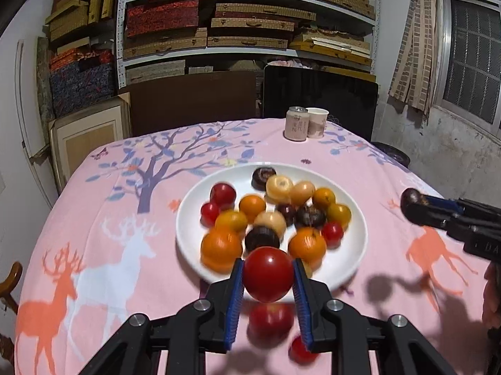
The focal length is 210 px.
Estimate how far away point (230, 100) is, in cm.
123.4
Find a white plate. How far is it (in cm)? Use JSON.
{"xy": [341, 263], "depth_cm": 24.9}
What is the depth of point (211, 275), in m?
0.203
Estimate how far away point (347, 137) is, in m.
0.626
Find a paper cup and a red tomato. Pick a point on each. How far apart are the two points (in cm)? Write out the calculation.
Paper cup: at (318, 115), depth ≈ 55.4 cm
Red tomato: at (267, 268), depth ≈ 10.2 cm
Difference across the image ≈ 33.5 cm
Depth difference = 55.4 - 10.2 = 45.2 cm
Straight-line distance = √(difference across the image² + depth difference²) = √(33.5² + 45.2²) = 56.3 cm
